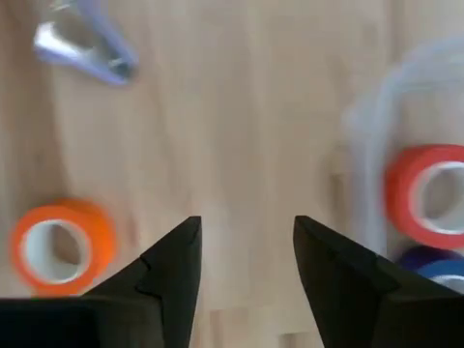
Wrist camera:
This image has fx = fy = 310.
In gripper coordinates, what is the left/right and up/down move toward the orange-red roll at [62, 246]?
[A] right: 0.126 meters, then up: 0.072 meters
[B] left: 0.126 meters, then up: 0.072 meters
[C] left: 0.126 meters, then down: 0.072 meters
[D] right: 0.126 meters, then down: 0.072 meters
C
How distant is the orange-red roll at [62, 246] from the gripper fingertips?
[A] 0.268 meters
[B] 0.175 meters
B
